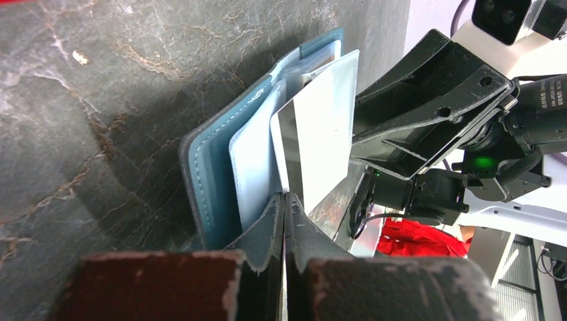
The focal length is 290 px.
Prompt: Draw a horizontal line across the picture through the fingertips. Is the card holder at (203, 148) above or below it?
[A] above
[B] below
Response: A

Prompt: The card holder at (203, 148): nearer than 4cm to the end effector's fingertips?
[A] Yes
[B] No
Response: B

